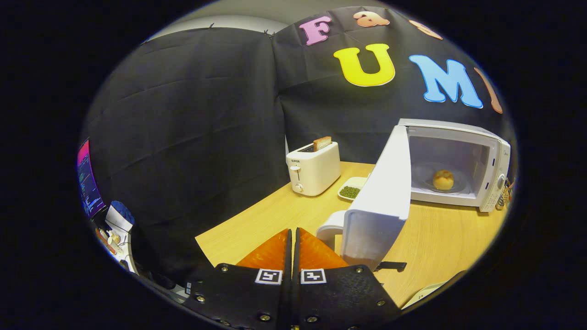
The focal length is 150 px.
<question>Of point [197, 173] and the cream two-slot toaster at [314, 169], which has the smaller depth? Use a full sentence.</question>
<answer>Of the two, point [197, 173] and the cream two-slot toaster at [314, 169], the one nearest the camera is the cream two-slot toaster at [314, 169].</answer>
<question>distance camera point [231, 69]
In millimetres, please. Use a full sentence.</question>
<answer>Relative to the camera, point [231, 69] sits at a depth of 572 mm.</answer>
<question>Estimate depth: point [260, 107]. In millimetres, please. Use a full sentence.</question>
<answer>From the viewpoint of this photo, point [260, 107] is 769 mm away.</answer>
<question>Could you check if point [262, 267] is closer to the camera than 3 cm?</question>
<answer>no</answer>
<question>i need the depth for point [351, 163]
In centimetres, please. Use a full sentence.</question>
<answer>Along the camera's viewing axis, point [351, 163] is 73.4 cm out.</answer>
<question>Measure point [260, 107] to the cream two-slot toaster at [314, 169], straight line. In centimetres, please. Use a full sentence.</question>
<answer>The cream two-slot toaster at [314, 169] lies at a distance from point [260, 107] of about 58.3 cm.</answer>
